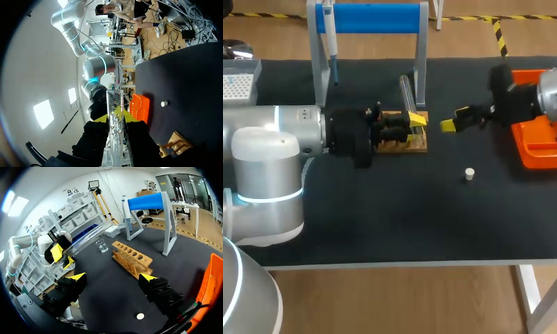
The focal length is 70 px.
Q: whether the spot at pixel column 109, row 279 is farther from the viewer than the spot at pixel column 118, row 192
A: No.
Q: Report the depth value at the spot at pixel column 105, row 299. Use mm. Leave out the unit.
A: 250
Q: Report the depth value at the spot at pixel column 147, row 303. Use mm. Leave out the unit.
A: 173
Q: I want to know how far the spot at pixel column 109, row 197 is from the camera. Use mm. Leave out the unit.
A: 2166
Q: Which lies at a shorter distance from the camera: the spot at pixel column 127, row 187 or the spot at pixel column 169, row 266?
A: spot at pixel column 169, row 266
